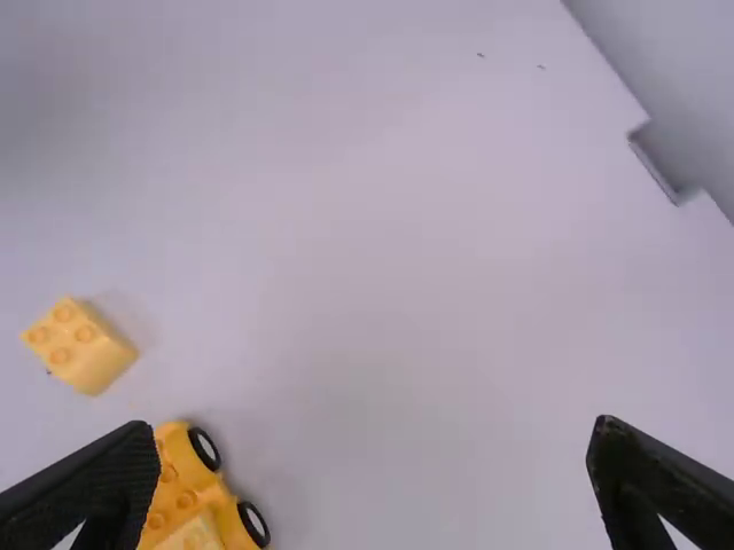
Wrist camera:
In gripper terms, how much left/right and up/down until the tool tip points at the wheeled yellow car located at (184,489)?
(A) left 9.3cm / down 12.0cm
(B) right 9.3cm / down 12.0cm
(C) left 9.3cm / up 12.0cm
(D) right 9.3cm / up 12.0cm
(A)
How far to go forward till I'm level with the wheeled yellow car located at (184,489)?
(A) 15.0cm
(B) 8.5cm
(B)
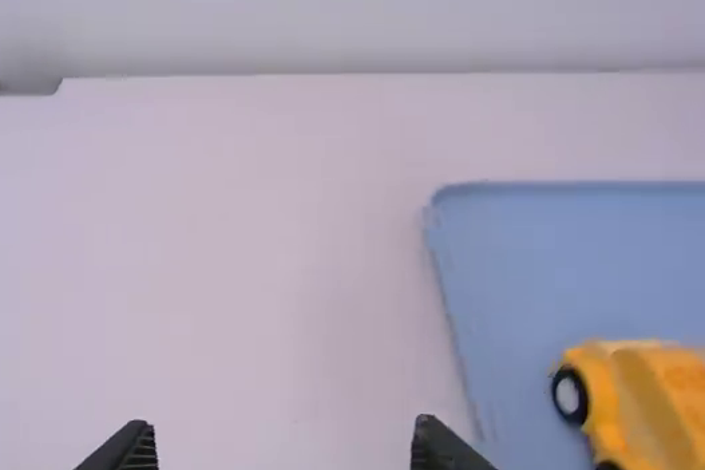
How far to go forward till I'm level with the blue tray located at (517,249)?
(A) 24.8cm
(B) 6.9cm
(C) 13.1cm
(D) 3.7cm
(A)
